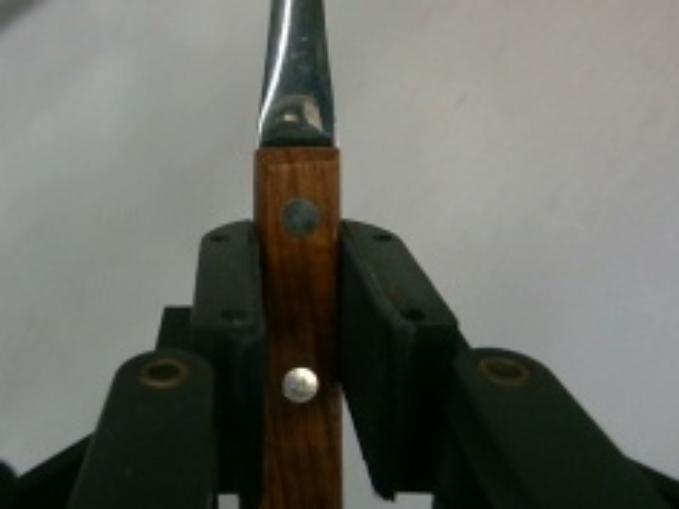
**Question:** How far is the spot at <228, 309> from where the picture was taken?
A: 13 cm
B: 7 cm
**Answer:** B

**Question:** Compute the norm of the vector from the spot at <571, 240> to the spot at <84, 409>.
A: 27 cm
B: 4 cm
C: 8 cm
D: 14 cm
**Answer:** D

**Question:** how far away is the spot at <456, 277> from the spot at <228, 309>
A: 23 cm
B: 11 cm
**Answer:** B

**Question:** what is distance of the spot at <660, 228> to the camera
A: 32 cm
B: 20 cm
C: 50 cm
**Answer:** B

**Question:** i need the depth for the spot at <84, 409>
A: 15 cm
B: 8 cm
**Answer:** A

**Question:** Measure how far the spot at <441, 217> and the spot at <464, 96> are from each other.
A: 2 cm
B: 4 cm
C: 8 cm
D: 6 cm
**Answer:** B

